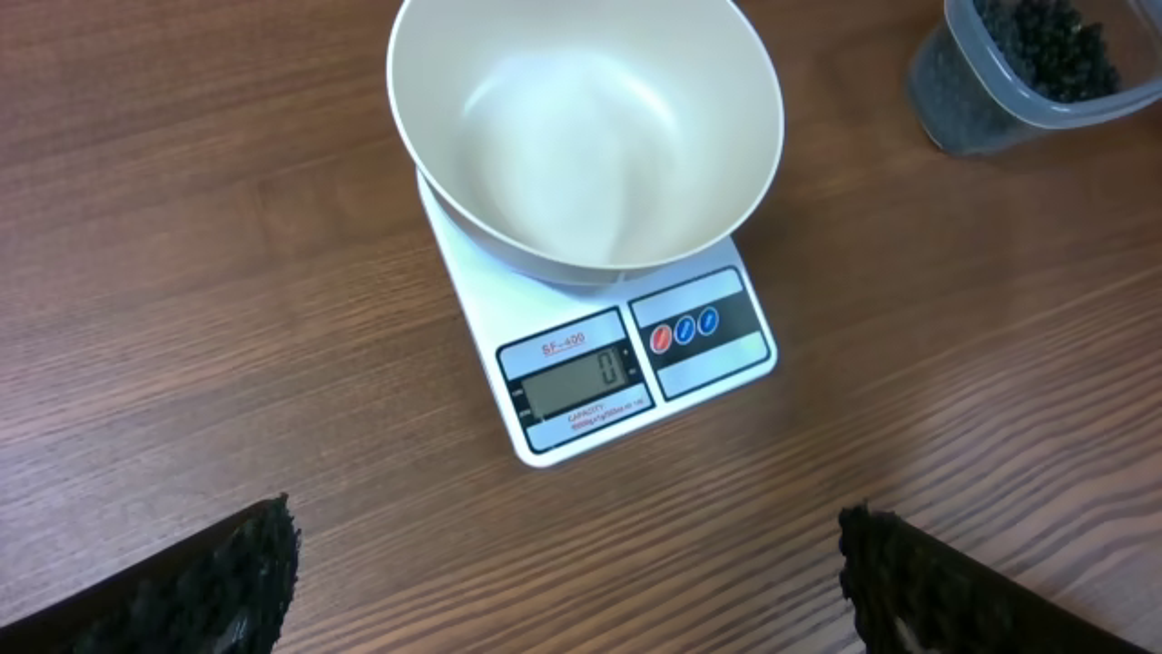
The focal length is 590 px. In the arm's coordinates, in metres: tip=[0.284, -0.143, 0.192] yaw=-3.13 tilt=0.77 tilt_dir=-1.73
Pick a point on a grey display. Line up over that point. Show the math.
Grey display: pixel (590, 375)
Where the gripper would land: (510, 519)
Offset right in the picture ≈ 0.036 m
Offset up in the picture ≈ 0.069 m
Picture right, in the arm's axes = (cos(yaw), sin(yaw)) = (cos(-3.13), sin(-3.13)) = (-1.000, -0.012)
Picture up, in the arm's axes = (-sin(yaw), cos(yaw)) = (0.012, -1.000)
Move = offset right * picture right + offset up * picture up = 0.036 * (-1.000, -0.012) + 0.069 * (0.012, -1.000) = (-0.035, -0.069) m
Target = tip + move = (0.284, -0.143) + (-0.035, -0.069) = (0.249, -0.212) m
Distance to move = sqrt((-0.035)^2 + (-0.069)^2) = 0.077 m
Lined up before the move (within 0.02 m)? 0.077 >= 0.02, so no
